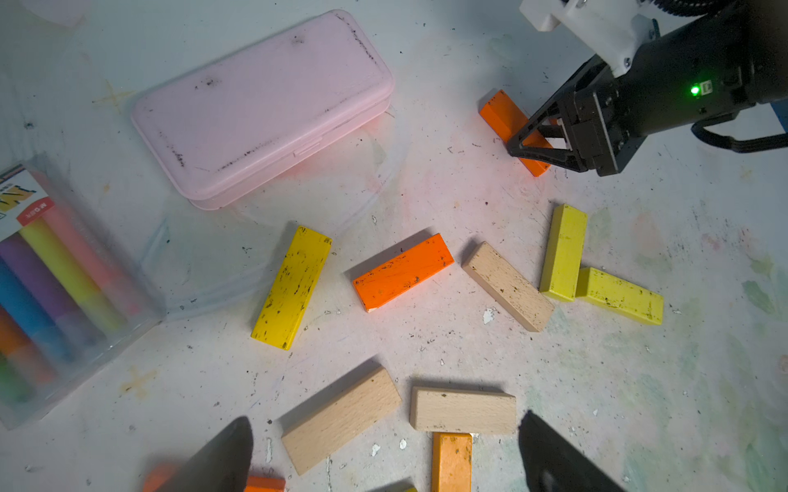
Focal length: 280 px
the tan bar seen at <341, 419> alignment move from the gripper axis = 33 millimeters left / 104 millimeters down.
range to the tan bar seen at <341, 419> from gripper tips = 132 millimeters.
